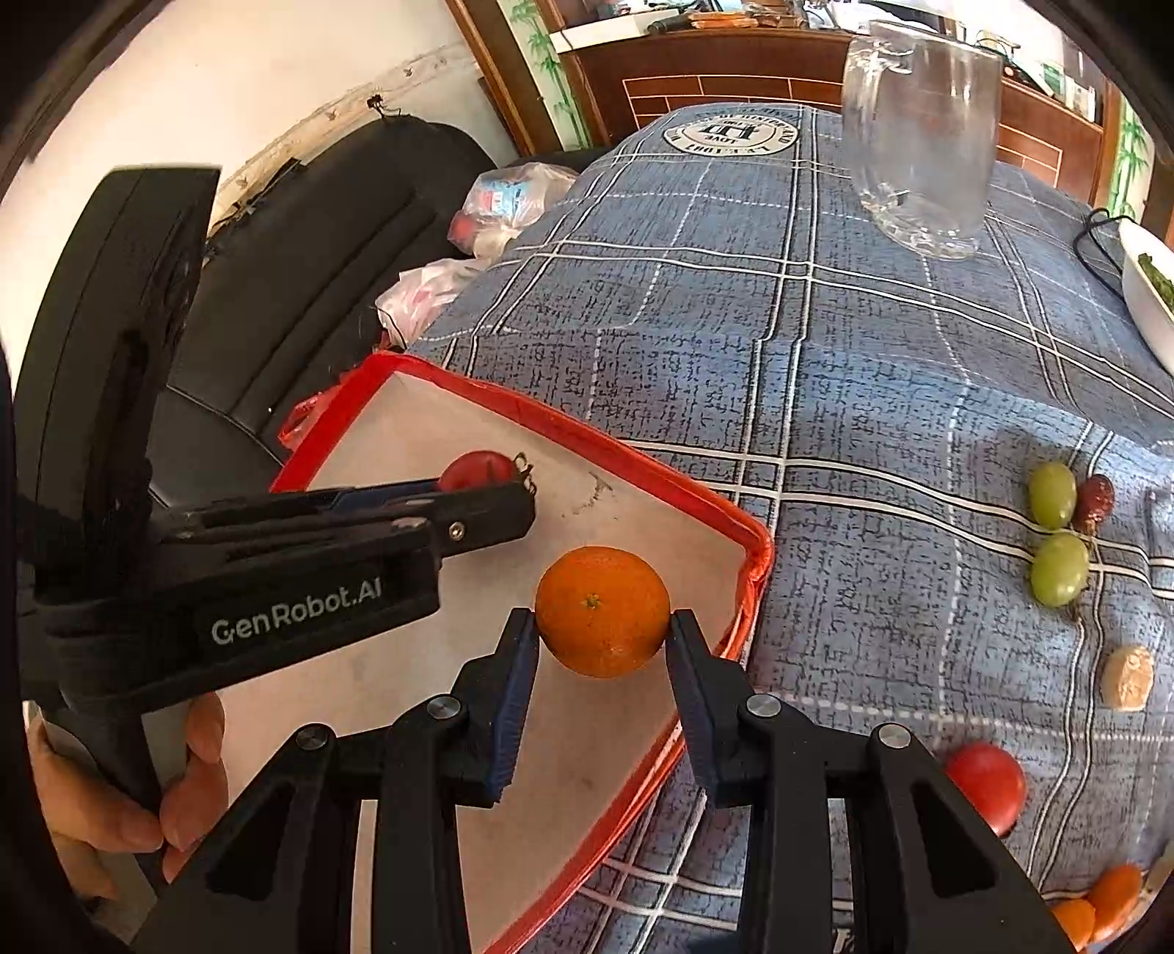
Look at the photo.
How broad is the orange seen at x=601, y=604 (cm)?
Roughly 3.4 cm
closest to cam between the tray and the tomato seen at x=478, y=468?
The tray
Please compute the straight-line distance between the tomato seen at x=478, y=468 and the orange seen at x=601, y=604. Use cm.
Roughly 7.4 cm
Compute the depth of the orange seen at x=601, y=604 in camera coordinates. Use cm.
Roughly 10.4 cm
